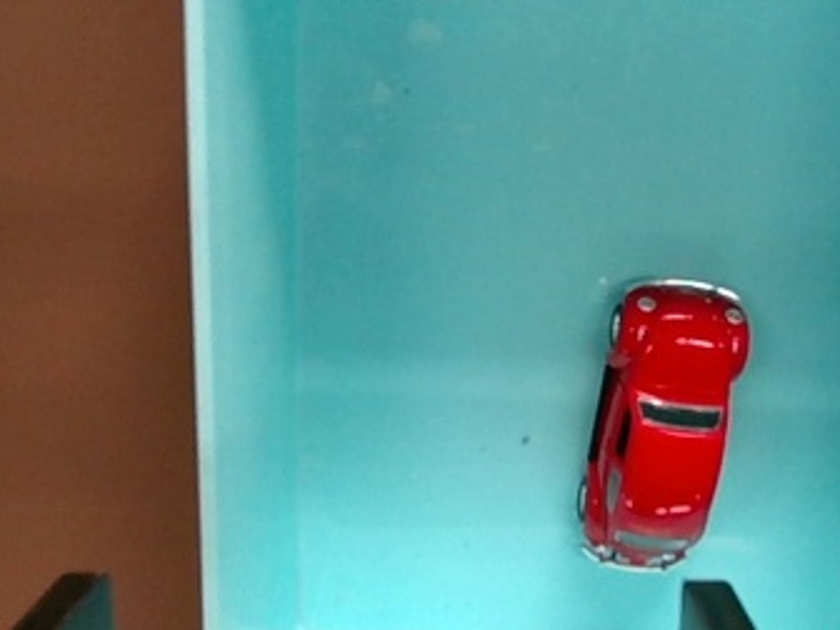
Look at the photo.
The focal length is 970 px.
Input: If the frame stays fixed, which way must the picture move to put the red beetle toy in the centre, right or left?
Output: left
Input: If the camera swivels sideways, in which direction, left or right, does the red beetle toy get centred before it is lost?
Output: right
